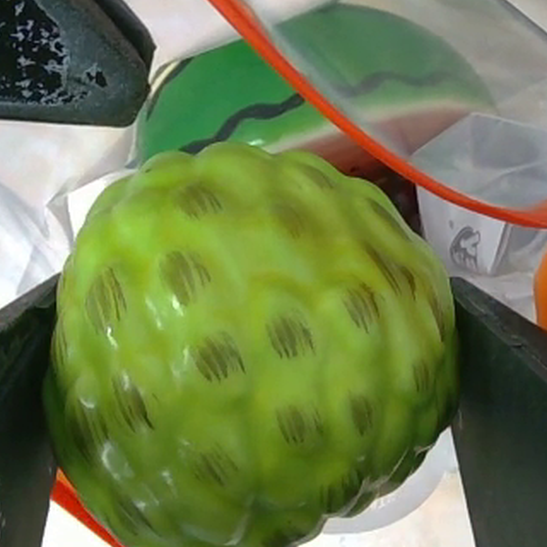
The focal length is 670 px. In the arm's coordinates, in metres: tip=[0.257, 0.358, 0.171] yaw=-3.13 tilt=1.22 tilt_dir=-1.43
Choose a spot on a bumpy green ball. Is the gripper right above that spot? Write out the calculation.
Bumpy green ball: at (253, 375)
Going straight down, the gripper lands at: (265, 296)
Error right in the picture: about 0.016 m
Error up in the picture: about -0.021 m
Picture right, in the arm's axes = (cos(yaw), sin(yaw)) = (cos(-3.13), sin(-3.13)) = (-1.000, -0.012)
Picture up, in the arm's axes = (-sin(yaw), cos(yaw)) = (0.012, -1.000)
Move = error right * picture right + error up * picture up = 0.016 * (-1.000, -0.012) + (-0.021) * (0.012, -1.000) = (-0.016, 0.021) m
Goal = tip + move = (0.257, 0.358) + (-0.016, 0.021) = (0.241, 0.379) m
Distance to move = sqrt((-0.016)^2 + 0.021^2) = 0.026 m
Lined up (within 0.02 m)? 0.026 >= 0.02, so no
